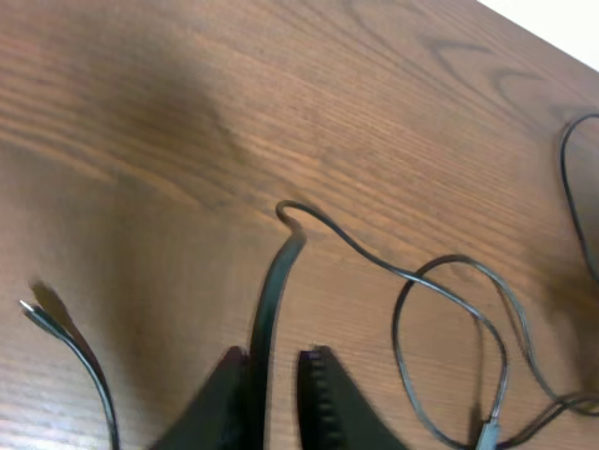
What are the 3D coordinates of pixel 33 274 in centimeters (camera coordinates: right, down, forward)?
(-16.2, 3.0, 23.7)

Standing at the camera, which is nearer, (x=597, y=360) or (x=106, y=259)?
(x=106, y=259)

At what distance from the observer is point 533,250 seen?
0.443 metres

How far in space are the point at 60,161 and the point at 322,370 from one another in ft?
0.825

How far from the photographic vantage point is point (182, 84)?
30.9cm

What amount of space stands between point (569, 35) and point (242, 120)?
0.465 metres

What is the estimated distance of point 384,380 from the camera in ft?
1.078

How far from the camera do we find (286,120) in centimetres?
34.3

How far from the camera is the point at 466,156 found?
43.0 centimetres

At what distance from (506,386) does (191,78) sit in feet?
1.275

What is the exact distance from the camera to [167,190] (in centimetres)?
28.6

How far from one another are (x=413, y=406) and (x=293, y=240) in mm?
168

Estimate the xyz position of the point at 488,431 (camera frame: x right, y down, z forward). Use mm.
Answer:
(164, 179, 357)

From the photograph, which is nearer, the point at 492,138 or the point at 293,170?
the point at 293,170

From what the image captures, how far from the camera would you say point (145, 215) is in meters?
0.275

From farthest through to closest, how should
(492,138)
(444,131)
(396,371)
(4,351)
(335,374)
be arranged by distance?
1. (492,138)
2. (444,131)
3. (396,371)
4. (4,351)
5. (335,374)

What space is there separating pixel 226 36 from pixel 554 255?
41.0cm

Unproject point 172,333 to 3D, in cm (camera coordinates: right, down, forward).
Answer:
(-8.4, 7.2, 26.6)

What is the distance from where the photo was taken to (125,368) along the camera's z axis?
0.249m

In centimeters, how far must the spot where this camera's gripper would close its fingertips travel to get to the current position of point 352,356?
24.1

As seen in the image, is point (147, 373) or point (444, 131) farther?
point (444, 131)

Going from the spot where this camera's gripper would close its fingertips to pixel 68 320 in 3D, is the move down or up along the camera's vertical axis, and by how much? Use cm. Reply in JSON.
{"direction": "down", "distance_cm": 2.5}

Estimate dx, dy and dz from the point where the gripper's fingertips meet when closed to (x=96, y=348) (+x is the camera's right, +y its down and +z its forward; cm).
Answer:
(-12.0, 4.2, 14.9)

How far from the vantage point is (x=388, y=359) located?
335mm

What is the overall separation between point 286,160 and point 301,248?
73 millimetres

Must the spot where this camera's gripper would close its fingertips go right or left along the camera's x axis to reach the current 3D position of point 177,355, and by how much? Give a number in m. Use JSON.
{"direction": "left", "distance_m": 0.075}

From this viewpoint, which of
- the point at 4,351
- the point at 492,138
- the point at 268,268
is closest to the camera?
the point at 4,351
